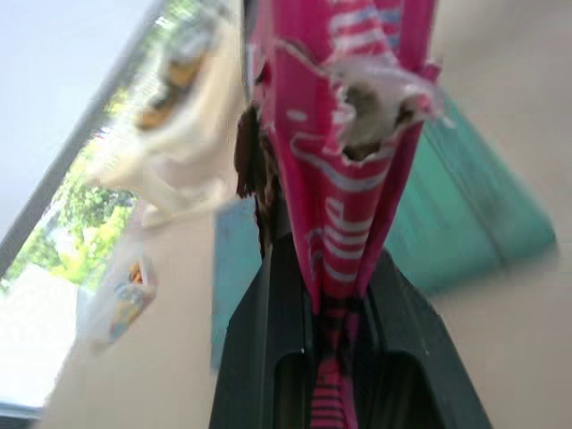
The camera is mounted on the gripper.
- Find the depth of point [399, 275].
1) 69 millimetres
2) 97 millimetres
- 1
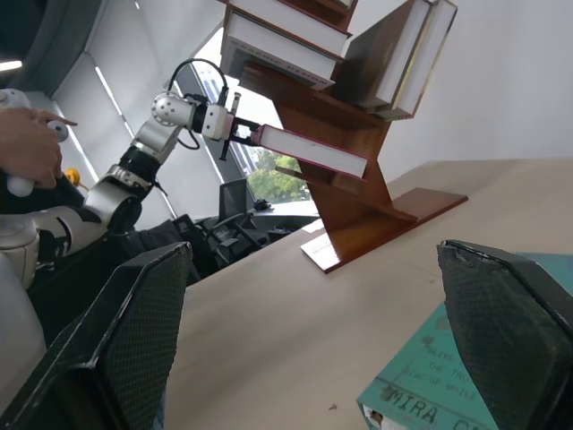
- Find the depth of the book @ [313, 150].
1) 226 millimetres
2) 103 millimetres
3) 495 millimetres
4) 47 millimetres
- 3
